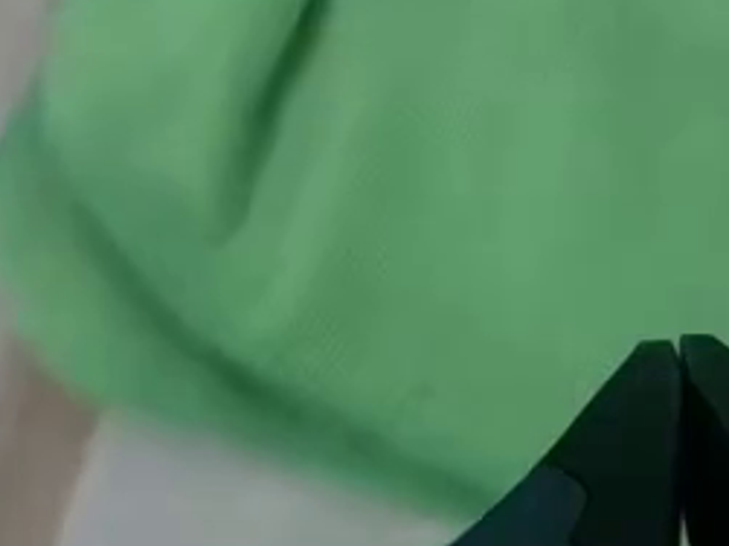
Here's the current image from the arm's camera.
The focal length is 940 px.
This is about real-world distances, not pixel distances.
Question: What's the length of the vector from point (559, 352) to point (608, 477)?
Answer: About 3.1 in.

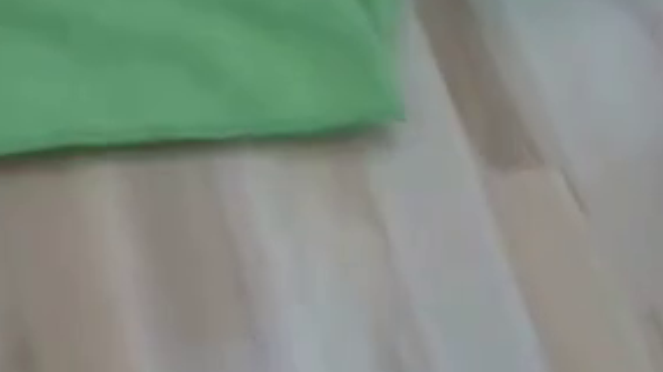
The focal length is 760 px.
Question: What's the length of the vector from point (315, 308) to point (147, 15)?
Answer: About 4.6 in.

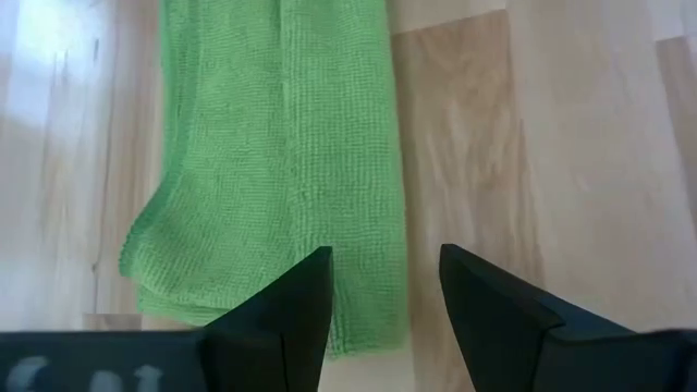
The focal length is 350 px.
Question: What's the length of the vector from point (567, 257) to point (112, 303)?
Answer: About 8.0 in.

